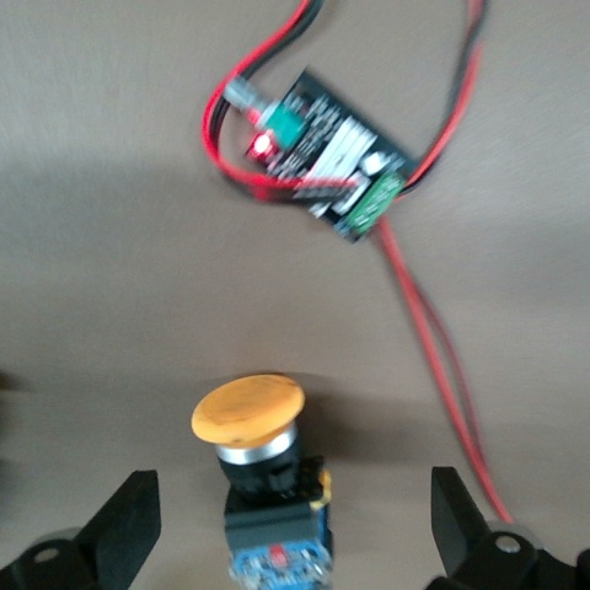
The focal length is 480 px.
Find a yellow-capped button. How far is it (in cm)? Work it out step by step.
Position in the image: (251, 411)
Endpoints: (192, 426), (304, 398)
Span in the image = sqrt((304 - 192)**2 + (426 - 398)**2) = 115 px
Physical span ~ 3.9 cm
Distance = focal length * physical span / span in the image = 480 * 3.9 / 115 = 16.3 cm
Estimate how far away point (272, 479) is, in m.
0.165
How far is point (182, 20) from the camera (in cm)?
15.3
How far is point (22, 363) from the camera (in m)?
0.182
